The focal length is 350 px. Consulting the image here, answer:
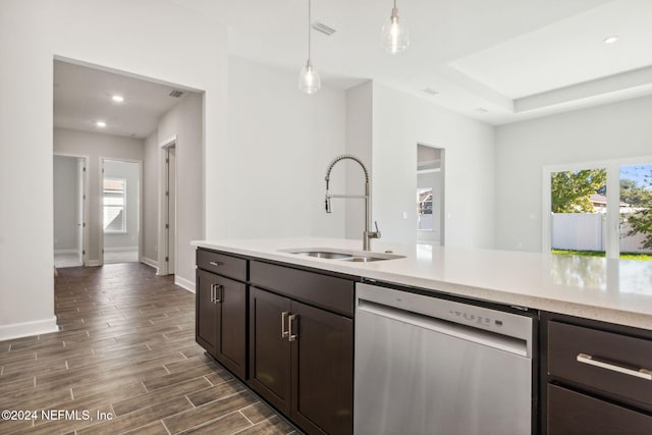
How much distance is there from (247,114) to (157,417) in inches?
148

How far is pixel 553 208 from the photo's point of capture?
23.0 ft

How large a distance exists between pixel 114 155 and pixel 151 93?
10.7 feet

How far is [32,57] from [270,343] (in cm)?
319

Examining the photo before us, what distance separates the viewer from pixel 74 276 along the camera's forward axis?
584cm

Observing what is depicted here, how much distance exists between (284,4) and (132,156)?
5.82 metres

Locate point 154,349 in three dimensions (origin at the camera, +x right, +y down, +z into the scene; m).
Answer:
(-1.32, 1.02, 2.69)

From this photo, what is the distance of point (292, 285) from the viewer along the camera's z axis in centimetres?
158

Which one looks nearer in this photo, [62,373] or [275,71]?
[62,373]

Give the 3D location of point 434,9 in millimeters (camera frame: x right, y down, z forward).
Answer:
(1113, -2132, 3576)

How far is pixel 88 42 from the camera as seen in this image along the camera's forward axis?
3168 mm

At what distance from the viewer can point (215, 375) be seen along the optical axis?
226 centimetres

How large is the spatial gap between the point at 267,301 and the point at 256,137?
3408mm

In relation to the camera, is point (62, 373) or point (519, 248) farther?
point (519, 248)

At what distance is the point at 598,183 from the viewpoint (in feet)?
21.0

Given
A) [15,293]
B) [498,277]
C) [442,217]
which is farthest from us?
[442,217]

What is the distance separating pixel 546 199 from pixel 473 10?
192 inches

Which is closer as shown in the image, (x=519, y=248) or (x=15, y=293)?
(x=15, y=293)

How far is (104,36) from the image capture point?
3.25 m

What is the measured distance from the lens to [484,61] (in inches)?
200

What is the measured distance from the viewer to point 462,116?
7.02 metres

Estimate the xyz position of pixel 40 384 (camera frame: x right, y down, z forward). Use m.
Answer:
(-1.73, 1.01, 2.12)

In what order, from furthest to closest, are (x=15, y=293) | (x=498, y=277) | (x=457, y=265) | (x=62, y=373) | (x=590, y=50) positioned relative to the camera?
1. (x=590, y=50)
2. (x=15, y=293)
3. (x=62, y=373)
4. (x=457, y=265)
5. (x=498, y=277)
